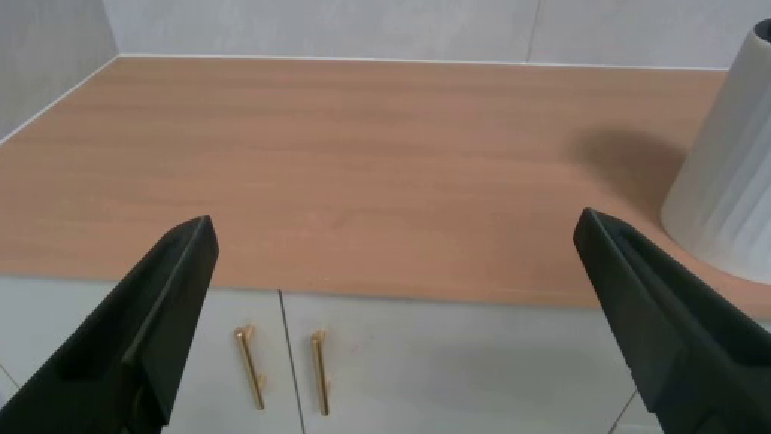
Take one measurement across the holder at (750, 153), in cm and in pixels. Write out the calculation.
Physical size ≈ 22.1 cm
Edge pixels: (750, 30), (750, 281)
Apparent size = 281 - 30 = 251 px
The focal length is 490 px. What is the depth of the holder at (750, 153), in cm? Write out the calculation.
Depth = focal length * physical size / apparent size = 490 * 22.1 / 251 = 43.1 cm
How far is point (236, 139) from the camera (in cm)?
66.5
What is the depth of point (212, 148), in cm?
64.6
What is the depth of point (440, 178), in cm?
58.9
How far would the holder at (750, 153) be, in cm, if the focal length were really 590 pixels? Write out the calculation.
Depth = focal length * physical size / apparent size = 590 * 22.1 / 251 = 51.9 cm
